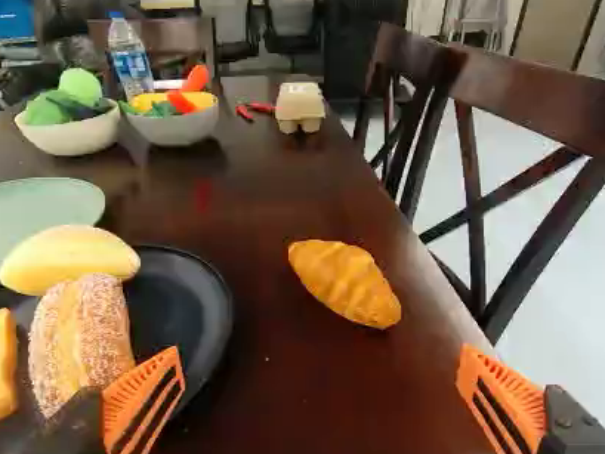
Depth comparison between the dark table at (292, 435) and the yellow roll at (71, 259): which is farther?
yellow roll

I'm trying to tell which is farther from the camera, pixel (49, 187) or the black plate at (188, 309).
pixel (49, 187)

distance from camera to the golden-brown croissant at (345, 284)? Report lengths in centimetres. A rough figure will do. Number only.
31

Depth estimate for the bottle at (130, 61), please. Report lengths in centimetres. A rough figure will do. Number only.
75

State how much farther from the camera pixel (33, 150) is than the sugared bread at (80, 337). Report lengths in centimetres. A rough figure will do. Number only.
49

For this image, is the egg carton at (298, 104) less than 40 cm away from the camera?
No

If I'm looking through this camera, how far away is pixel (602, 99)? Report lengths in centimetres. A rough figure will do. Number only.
44

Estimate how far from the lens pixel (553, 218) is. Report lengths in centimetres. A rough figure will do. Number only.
48

